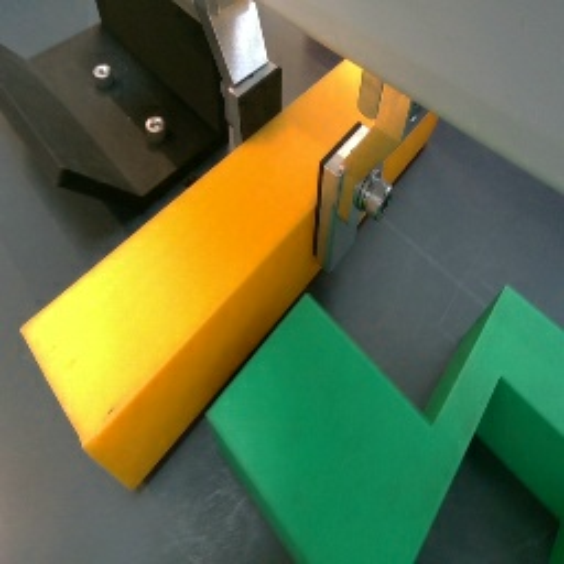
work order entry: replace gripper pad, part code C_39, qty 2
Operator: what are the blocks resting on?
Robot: a dark grey, smooth surface
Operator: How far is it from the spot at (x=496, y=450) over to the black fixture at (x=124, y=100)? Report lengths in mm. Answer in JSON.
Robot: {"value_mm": 220}
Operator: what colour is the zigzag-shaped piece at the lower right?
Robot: green
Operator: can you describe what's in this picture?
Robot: a gripper's metal jaws are around a long yellow-orange block, with an angular green piece beside it and a black bracket with two bolts behind.
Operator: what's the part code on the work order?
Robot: the part code is C_39.
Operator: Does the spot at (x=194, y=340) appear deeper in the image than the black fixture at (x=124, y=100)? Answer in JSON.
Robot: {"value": false}
